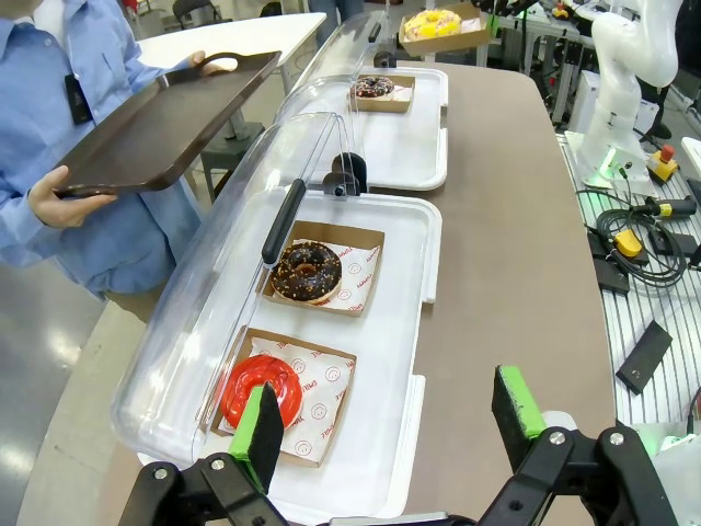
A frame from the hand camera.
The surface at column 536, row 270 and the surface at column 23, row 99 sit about 79.0 cm from each other.
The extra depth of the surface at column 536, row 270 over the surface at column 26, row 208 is 16.8 cm.
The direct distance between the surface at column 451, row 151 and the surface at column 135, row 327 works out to 145.5 cm.
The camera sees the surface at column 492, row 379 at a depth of 44.6 cm.
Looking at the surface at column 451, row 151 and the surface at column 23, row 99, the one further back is the surface at column 451, row 151.
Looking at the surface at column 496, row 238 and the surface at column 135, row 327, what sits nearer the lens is the surface at column 496, row 238.
